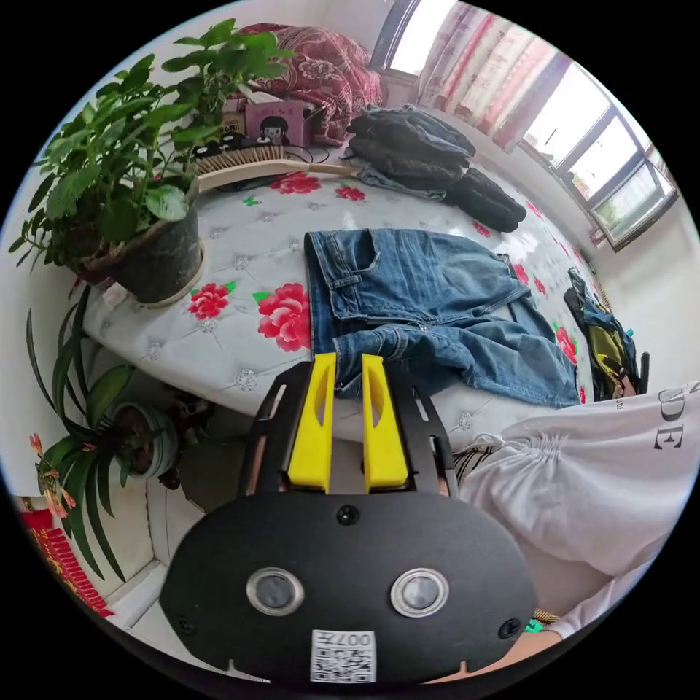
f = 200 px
1. Estimate depth: the spot at pixel column 399, row 319. Tell me briefly.
Roughly 14.4 inches from the viewpoint.
2. Please report the distance between the lens and the spot at pixel column 283, row 243. Answer in a sentence.
I'd estimate 15.7 inches.
3. Q: distance between the spot at pixel column 316, row 258 and the spot at pixel column 283, row 243? Tell me briefly.
Close to 3.6 inches.
4. nearer the camera? the spot at pixel column 280, row 187 or the spot at pixel column 316, row 258
Answer in a sentence.
The spot at pixel column 316, row 258 is nearer.
5. If I'm looking through this camera, how far away is the spot at pixel column 485, row 197? Answer in a sentence.
I'd estimate 21.3 inches.
